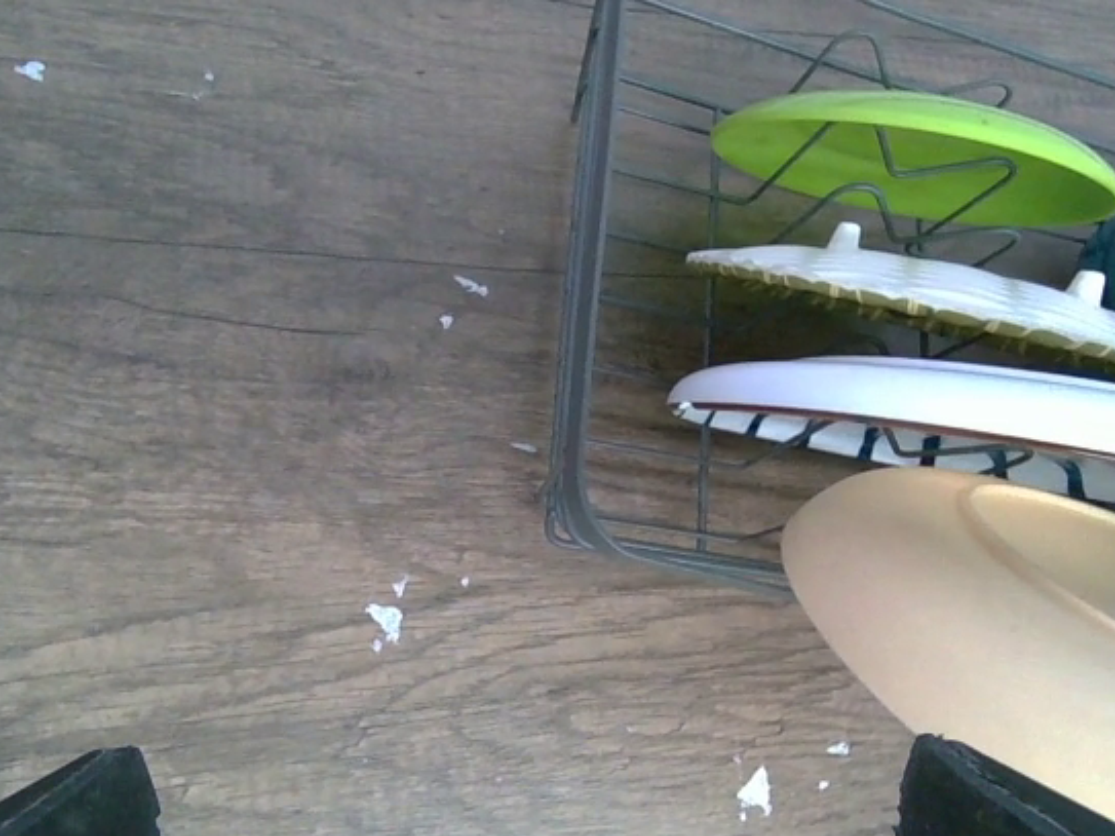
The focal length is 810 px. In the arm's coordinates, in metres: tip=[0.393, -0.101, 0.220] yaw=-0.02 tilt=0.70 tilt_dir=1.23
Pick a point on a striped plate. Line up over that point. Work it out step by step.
Striped plate: at (925, 393)
Spot straight below the gripper: (380, 718)
Offset right in the image ≈ 0.105 m
Offset up in the image ≈ 0.074 m
Image right, in the arm's axes = (cos(yaw), sin(yaw)) = (cos(-0.02), sin(-0.02)) = (1.000, -0.020)
Image up, in the arm's axes = (-sin(yaw), cos(yaw)) = (0.020, 1.000)
Move = offset right × image right + offset up × image up = 0.105 × (1.000, -0.020) + 0.074 × (0.020, 1.000) = (0.106, 0.072) m
Target = tip + move = (0.393, -0.101) + (0.106, 0.072) = (0.499, -0.029) m
Distance to move = √(0.106² + 0.072²) = 0.128 m
Lined up already (within 0.02 m)? 0.128 ≥ 0.02, so no
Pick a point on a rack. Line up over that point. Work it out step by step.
Rack: at (580, 309)
Spot straight below the gripper: (380, 718)
Offset right in the image ≈ 0.043 m
Offset up in the image ≈ 0.114 m
Image right, in the arm's axes = (cos(yaw), sin(yaw)) = (cos(-0.02), sin(-0.02)) = (1.000, -0.020)
Image up, in the arm's axes = (-sin(yaw), cos(yaw)) = (0.020, 1.000)
Move = offset right × image right + offset up × image up = 0.043 × (1.000, -0.020) + 0.114 × (0.020, 1.000) = (0.045, 0.113) m
Target = tip + move = (0.393, -0.101) + (0.045, 0.113) = (0.438, 0.012) m
Distance to move = √(0.045² + 0.113²) = 0.122 m
Lined up already (within 0.02 m)? 0.122 ≥ 0.02, so no
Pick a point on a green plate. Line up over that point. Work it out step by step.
Green plate: at (914, 155)
Spot straight below the gripper: (380, 718)
Offset right in the image ≈ 0.181 m
Offset up in the image ≈ 0.200 m
Image right, in the arm's axes = (cos(yaw), sin(yaw)) = (cos(-0.02), sin(-0.02)) = (1.000, -0.020)
Image up, in the arm's axes = (-sin(yaw), cos(yaw)) = (0.020, 1.000)
Move = offset right × image right + offset up × image up = 0.181 × (1.000, -0.020) + 0.200 × (0.020, 1.000) = (0.185, 0.196) m
Target = tip + move = (0.393, -0.101) + (0.185, 0.196) = (0.578, 0.095) m
Distance to move = √(0.185² + 0.196²) = 0.270 m
Lined up already (within 0.02 m)? 0.270 ≥ 0.02, so no
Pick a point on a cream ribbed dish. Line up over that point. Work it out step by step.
Cream ribbed dish: at (925, 288)
Spot straight below the gripper: (380, 718)
Offset right in the image ≈ 0.128 m
Offset up in the image ≈ 0.114 m
Image right, in the arm's axes = (cos(yaw), sin(yaw)) = (cos(-0.02), sin(-0.02)) = (1.000, -0.020)
Image up, in the arm's axes = (-sin(yaw), cos(yaw)) = (0.020, 1.000)
Move = offset right × image right + offset up × image up = 0.128 × (1.000, -0.020) + 0.114 × (0.020, 1.000) = (0.130, 0.111) m
Target = tip + move = (0.393, -0.101) + (0.130, 0.111) = (0.523, 0.010) m
Distance to move = √(0.130² + 0.111²) = 0.171 m
Lined up already (within 0.02 m)? 0.171 ≥ 0.02, so no
